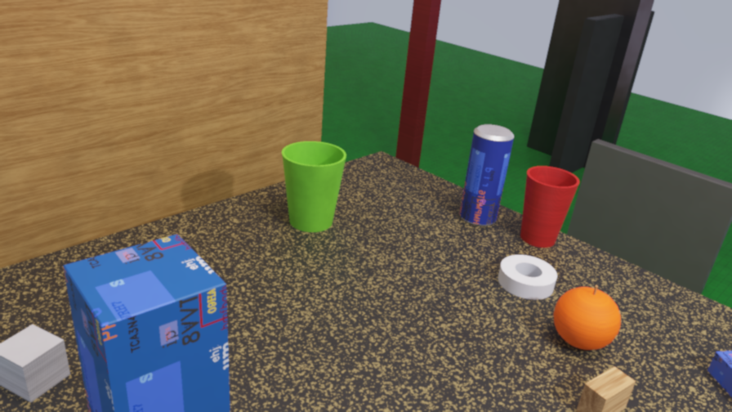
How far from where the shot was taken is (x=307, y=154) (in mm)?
801

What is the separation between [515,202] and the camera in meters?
2.893

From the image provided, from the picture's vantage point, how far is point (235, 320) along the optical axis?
2.013ft

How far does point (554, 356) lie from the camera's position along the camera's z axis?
0.604 m

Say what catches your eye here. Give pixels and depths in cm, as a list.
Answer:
- cup (546, 204): 76.3 cm
- block (33, 362): 48.8 cm

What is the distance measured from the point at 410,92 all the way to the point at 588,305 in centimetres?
206.5

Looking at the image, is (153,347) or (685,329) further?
(685,329)

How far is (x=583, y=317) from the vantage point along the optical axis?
0.588m

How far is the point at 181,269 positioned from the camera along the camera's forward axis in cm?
35.6

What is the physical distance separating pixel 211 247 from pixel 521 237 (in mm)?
410

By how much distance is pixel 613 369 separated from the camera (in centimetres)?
54.5

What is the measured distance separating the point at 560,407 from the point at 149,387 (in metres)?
0.370

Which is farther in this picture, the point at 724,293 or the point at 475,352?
the point at 724,293

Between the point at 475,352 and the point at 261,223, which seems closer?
the point at 475,352

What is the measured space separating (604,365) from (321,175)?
38.0 centimetres

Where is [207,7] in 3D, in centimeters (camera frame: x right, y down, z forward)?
(-24.0, -30.0, 90.4)

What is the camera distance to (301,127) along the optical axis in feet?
3.724

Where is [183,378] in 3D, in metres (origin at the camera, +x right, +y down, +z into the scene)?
(-0.109, 0.103, 0.356)
